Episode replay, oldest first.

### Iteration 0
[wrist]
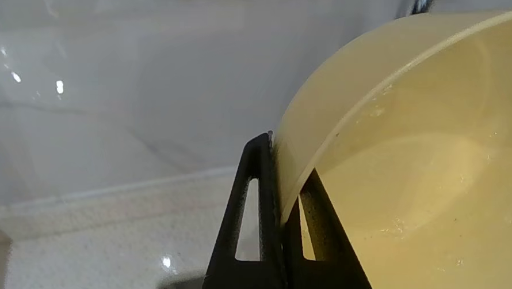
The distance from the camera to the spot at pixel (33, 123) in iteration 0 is 377 mm.

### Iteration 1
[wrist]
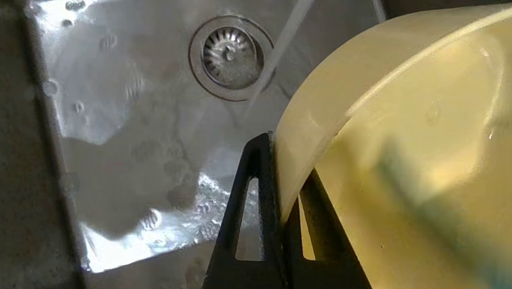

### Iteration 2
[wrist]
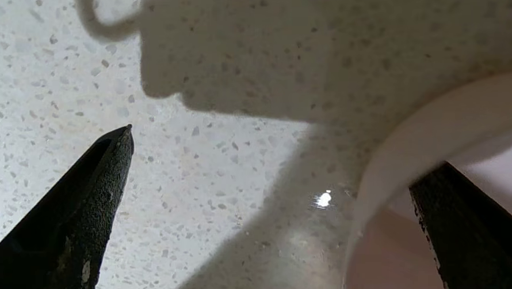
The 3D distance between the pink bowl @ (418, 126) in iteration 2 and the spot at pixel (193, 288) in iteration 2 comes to 141 mm.
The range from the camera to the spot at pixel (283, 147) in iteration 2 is 154 mm.
